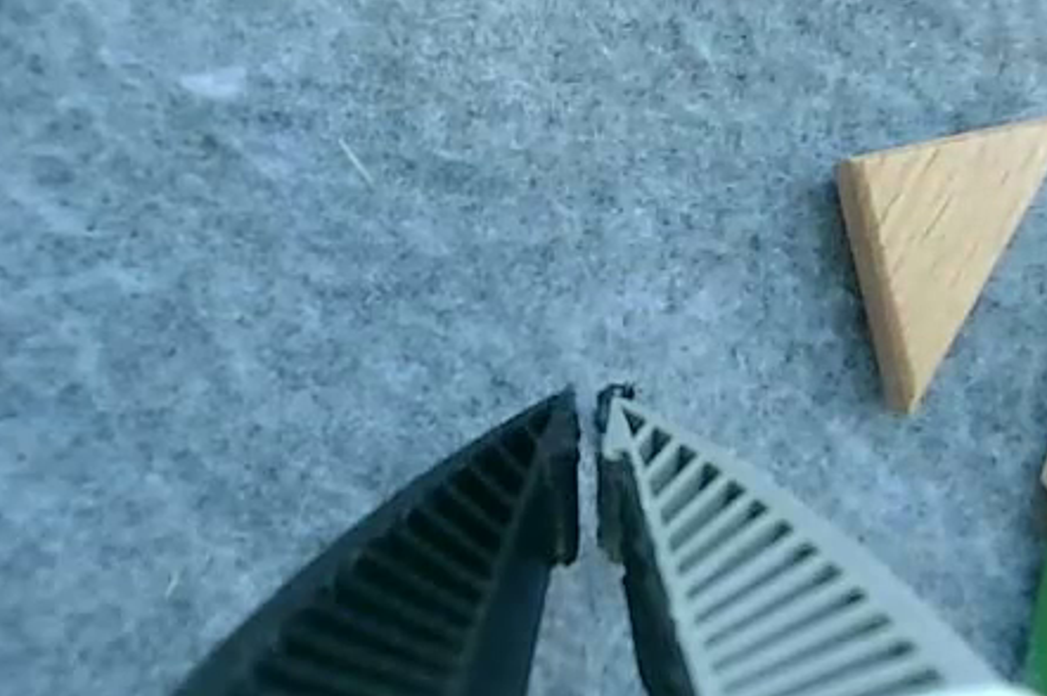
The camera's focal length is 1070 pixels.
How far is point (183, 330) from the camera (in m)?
0.13
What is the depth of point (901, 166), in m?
0.14
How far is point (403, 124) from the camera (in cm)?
13.6
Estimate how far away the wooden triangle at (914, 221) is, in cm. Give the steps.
Real span ~ 2.3 cm
Opposite edges: (836, 177), (993, 266)
Apparent span = sqrt((993 - 836)**2 + (266 - 177)**2) = 180 px
Depth = focal length * real span / apparent span = 1070 * 2.3 / 180 = 13.7 cm
